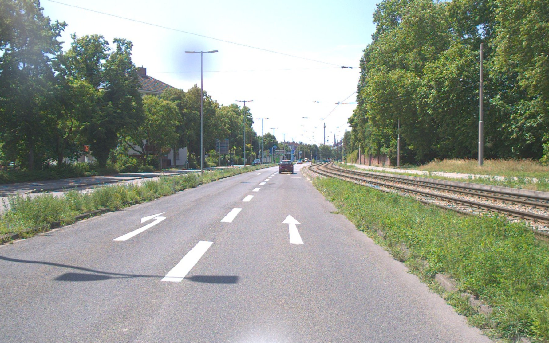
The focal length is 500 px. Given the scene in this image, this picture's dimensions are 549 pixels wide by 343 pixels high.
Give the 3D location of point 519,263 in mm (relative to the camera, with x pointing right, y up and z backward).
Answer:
(2543, -909, -5119)

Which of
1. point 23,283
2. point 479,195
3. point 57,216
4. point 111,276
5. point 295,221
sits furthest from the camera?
point 479,195

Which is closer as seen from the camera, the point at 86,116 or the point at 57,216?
the point at 57,216

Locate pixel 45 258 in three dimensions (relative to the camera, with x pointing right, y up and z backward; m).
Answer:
(-3.51, -1.27, -7.70)

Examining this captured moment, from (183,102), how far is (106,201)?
66.8 meters

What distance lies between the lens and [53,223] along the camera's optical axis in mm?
10961

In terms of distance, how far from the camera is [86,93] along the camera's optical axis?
40871 millimetres

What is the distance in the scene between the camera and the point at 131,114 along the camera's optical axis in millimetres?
51000

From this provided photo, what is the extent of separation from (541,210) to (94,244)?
11.7m

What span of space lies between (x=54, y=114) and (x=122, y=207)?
26712 millimetres

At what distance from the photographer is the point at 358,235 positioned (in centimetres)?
1054

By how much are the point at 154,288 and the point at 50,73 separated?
113 ft

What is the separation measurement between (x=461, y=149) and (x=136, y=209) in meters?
55.1

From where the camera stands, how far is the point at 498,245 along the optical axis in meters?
6.72

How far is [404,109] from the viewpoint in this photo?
56485 mm

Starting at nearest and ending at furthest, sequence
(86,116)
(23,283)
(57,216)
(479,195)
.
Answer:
1. (23,283)
2. (57,216)
3. (479,195)
4. (86,116)

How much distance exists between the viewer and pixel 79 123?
41.5 m

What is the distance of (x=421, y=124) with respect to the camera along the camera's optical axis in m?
58.0

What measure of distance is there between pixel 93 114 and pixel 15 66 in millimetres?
9349

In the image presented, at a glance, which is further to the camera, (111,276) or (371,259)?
(371,259)

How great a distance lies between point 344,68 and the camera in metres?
25.1

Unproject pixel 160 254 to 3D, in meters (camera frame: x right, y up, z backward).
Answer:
(-1.87, -1.29, -8.18)

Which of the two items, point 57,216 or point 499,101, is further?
point 499,101
